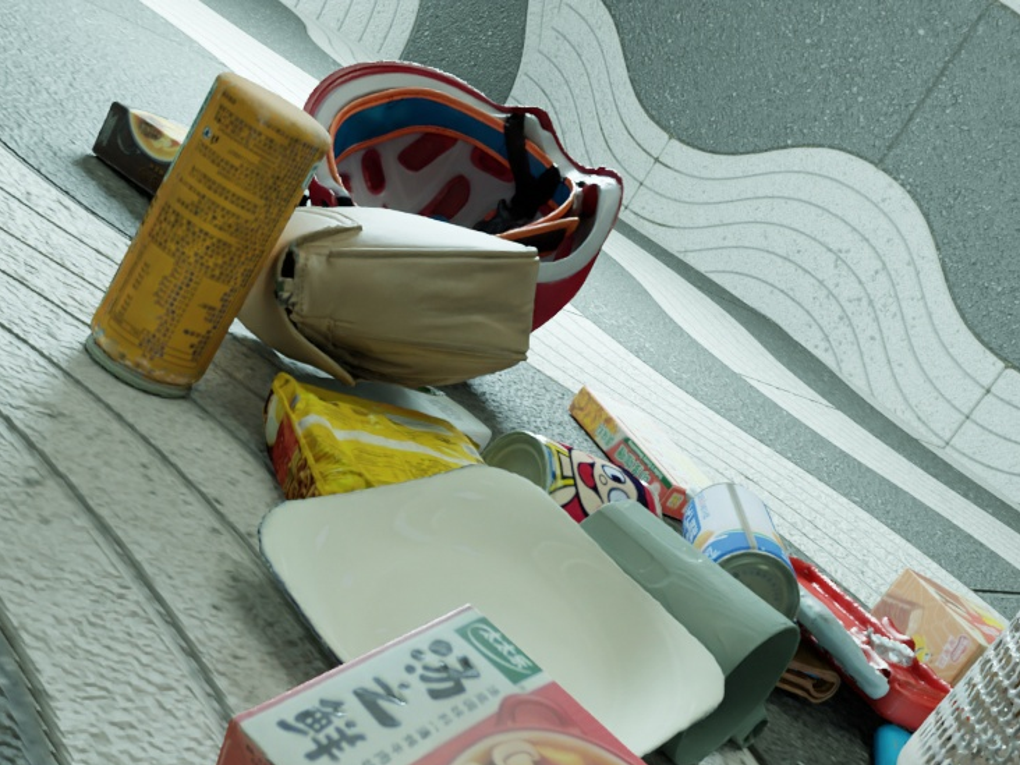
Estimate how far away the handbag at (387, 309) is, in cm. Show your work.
Opposite edges: (244, 301), (533, 330)
True span: about 15.9 cm
Apparent span = sqrt((533 - 244)^2 + (330 - 301)^2) = 290 px
Focal length: about 1280 px
Depth = focal length * true span / apparent span = 1280 * 15.9 / 290 = 70.2 cm
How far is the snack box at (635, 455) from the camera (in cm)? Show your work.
Opposite edges: (577, 391), (687, 502)
True span: about 12.4 cm
Apparent span = sqrt((687 - 577)^2 + (502 - 391)^2) = 156 px
Depth = focal length * true span / apparent span = 1280 * 12.4 / 156 = 101.7 cm
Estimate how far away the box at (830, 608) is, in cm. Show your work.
Opposite edges: (690, 493), (931, 711)
True span: about 21.1 cm
Apparent span = sqrt((931 - 690)^2 + (711 - 493)^2) = 325 px
Depth = focal length * true span / apparent span = 1280 * 21.1 / 325 = 83.1 cm
